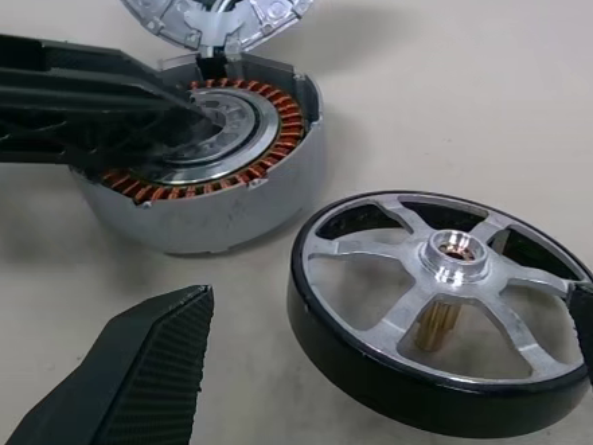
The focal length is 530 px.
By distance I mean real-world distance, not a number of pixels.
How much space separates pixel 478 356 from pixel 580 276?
3.7 centimetres

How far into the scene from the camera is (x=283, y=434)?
0.137 meters

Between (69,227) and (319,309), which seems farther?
(69,227)

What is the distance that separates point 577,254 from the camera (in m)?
0.167

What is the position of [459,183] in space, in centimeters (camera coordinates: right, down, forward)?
(6.1, -1.4, 19.5)

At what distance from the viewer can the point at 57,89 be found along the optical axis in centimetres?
15.9

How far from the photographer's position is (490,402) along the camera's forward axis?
0.106 meters

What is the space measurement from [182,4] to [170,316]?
0.176 meters

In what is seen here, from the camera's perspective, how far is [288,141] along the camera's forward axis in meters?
0.192

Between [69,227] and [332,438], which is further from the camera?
[69,227]

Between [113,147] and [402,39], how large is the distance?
15.7cm

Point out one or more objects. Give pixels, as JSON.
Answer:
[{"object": "spoked rotor", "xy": [435, 309]}]

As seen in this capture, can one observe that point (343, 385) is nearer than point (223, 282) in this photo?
Yes

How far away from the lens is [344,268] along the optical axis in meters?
0.171

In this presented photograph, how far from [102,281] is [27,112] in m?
0.059

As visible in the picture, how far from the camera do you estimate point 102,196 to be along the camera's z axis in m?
0.175

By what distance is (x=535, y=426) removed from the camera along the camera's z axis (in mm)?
110

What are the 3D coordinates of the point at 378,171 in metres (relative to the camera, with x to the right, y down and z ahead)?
(0.032, -0.020, 0.204)
